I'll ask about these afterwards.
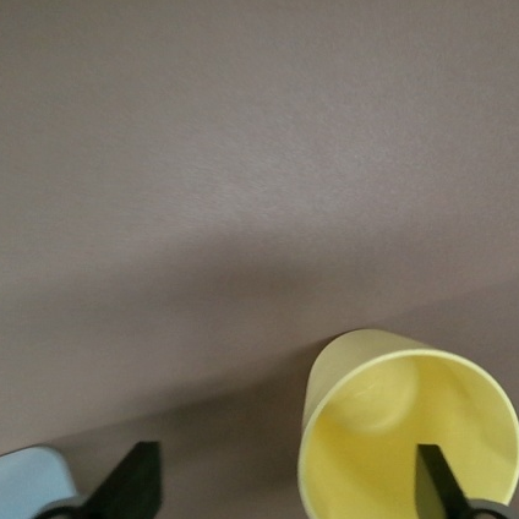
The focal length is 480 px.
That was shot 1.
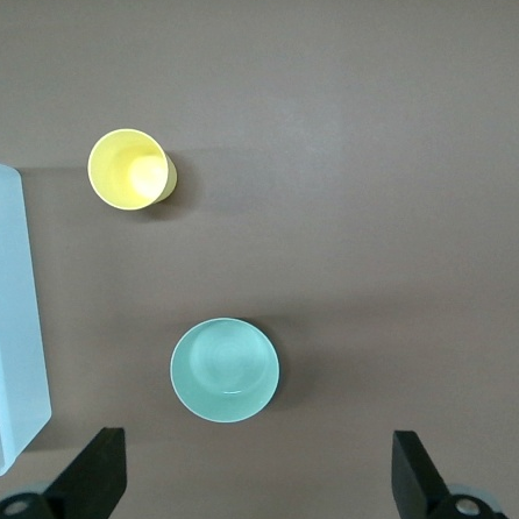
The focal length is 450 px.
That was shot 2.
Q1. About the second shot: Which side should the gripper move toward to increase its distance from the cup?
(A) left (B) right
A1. (B)

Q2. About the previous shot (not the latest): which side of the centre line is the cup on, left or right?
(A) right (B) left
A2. (A)

